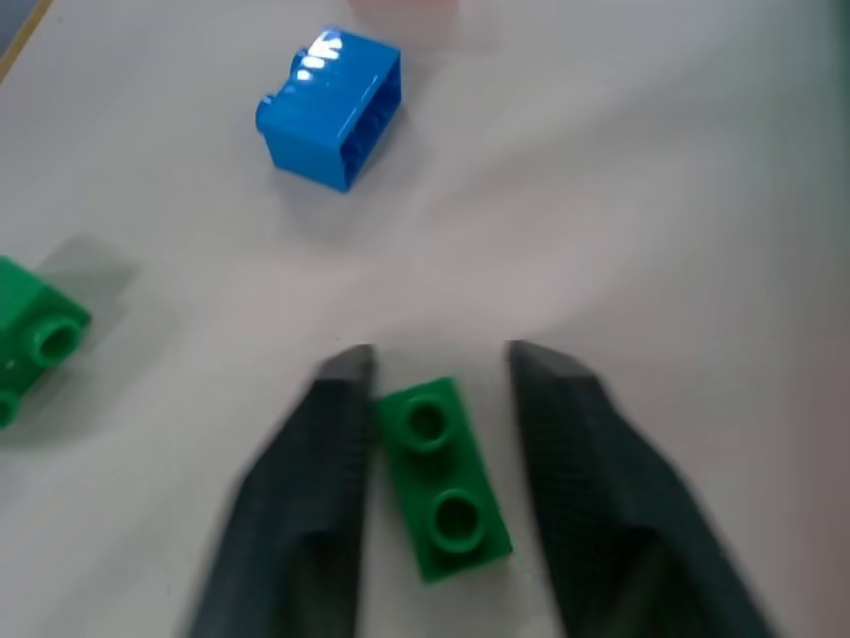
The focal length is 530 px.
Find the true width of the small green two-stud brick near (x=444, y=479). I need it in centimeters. 1.6
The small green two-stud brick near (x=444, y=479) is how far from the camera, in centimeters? 9.1
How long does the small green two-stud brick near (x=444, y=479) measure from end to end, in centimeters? 3.3
